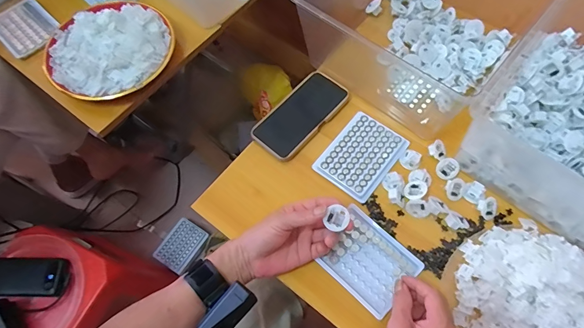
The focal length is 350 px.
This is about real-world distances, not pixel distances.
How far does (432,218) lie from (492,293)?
0.118 m

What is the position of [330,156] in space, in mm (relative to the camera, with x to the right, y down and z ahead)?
(59, -11, 529)

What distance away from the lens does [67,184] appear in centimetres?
94.5

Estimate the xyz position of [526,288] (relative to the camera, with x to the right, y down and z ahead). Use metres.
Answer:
(0.287, 0.152, 0.415)

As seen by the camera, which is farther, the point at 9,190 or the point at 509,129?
the point at 9,190

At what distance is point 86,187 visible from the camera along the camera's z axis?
3.174ft

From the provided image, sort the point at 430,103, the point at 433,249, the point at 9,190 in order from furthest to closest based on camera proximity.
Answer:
the point at 9,190, the point at 430,103, the point at 433,249

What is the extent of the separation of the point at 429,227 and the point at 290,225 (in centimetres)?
20.1

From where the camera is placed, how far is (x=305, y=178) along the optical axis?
522 mm

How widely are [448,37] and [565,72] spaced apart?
0.181 m

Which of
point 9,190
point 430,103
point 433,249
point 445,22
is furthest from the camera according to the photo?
point 9,190

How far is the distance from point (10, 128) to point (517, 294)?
859 millimetres

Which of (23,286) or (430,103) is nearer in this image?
(430,103)

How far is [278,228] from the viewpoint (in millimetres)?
427

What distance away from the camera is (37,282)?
2.070ft

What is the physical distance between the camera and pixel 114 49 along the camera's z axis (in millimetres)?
571

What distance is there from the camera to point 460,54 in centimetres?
57.2

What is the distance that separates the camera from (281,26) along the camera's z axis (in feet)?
4.033

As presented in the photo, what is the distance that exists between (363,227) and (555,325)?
0.813ft

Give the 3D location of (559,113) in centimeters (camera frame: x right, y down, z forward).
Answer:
(38.5, -7.2, 49.7)

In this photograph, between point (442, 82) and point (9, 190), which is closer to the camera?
point (442, 82)

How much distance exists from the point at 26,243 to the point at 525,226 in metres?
0.850

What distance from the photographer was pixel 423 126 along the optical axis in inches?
21.44
